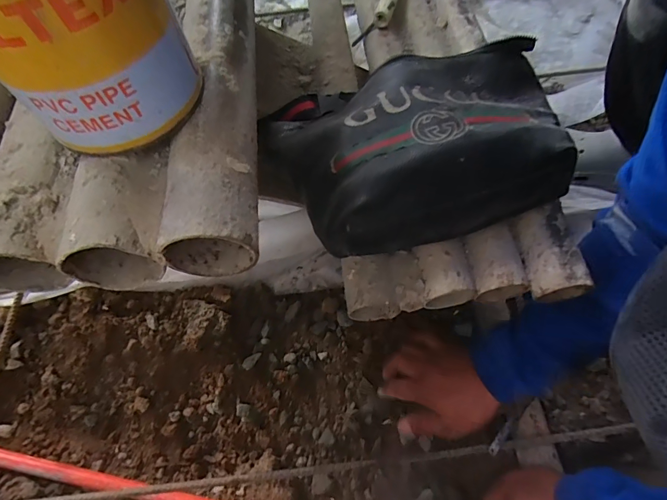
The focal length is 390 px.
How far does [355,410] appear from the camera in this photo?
552 millimetres

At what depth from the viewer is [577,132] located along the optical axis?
26.33 inches

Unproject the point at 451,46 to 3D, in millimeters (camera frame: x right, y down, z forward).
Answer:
(140, -241, 464)

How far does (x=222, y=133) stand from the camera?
0.659 ft

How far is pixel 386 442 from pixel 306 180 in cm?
38.5

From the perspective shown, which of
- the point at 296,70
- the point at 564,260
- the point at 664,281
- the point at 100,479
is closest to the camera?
the point at 664,281

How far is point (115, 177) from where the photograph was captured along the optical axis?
0.19 metres

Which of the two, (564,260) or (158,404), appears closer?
(564,260)

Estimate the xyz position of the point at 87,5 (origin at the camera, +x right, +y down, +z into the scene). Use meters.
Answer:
(-0.088, -0.088, 0.141)

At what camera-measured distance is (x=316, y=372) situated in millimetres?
578

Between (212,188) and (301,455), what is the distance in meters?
0.49

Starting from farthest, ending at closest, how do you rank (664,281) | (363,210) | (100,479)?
1. (100,479)
2. (363,210)
3. (664,281)

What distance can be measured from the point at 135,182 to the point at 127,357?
1.576 feet

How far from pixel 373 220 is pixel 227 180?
5.30 inches

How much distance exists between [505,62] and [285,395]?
495 millimetres

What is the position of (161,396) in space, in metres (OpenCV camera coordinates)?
(-0.257, 0.219, 0.586)

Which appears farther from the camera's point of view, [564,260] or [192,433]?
[192,433]

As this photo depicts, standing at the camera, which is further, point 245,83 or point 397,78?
point 397,78

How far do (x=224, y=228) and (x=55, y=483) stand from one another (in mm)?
613

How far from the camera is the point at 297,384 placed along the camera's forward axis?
22.70 inches

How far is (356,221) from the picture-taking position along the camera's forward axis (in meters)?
0.29

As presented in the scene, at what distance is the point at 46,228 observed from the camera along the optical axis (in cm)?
19.1

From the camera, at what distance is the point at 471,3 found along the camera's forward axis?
0.86 metres
